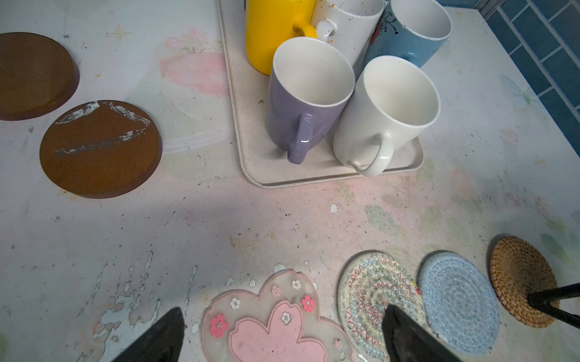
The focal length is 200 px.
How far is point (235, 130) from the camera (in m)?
0.267
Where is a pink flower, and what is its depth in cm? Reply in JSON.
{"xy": [218, 323], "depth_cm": 19.6}
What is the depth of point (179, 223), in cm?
22.0
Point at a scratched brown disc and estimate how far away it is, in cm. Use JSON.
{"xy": [101, 142], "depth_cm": 22.1}
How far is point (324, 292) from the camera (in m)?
0.225
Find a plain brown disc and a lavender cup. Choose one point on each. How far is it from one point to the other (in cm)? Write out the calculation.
Plain brown disc: pixel (39, 71), depth ≈ 23.4 cm
Lavender cup: pixel (321, 79), depth ≈ 24.1 cm
Difference in the image plane ≈ 32.4 cm
Depth difference = 24.1 - 23.4 = 0.7 cm
Total distance = √(difference in the image plane² + depth difference²) = √(32.4² + 0.7²) = 32.4 cm
